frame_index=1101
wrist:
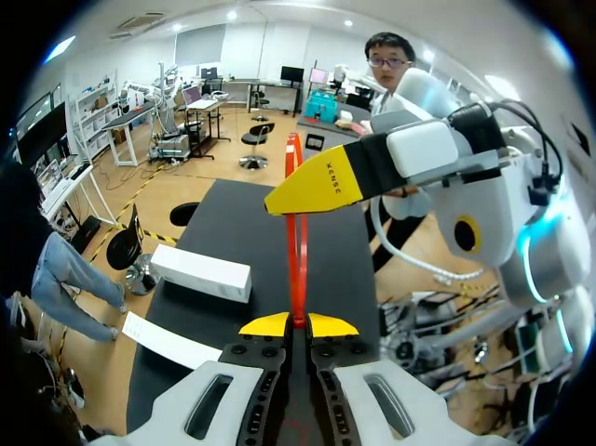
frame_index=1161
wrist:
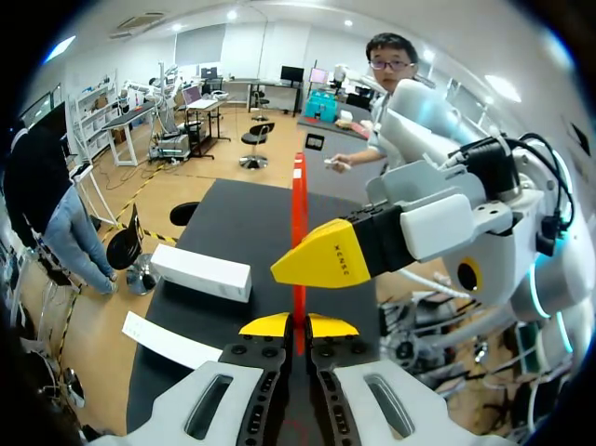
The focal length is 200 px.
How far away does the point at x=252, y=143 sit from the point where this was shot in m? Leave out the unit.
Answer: 2.04
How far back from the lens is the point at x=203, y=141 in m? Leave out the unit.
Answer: 2.49
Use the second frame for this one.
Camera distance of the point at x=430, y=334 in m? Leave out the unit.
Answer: 0.98
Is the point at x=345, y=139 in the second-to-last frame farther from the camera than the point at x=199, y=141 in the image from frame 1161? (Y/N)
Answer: N
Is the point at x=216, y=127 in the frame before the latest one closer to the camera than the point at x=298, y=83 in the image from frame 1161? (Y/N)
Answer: Y
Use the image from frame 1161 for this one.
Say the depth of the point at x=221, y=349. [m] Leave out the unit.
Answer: 0.41
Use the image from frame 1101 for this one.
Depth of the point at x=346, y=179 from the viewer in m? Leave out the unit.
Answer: 0.08
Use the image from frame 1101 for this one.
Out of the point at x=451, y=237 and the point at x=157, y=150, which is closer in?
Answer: point at x=451, y=237
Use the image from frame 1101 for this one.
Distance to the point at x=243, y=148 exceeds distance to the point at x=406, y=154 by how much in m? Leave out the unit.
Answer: 2.59
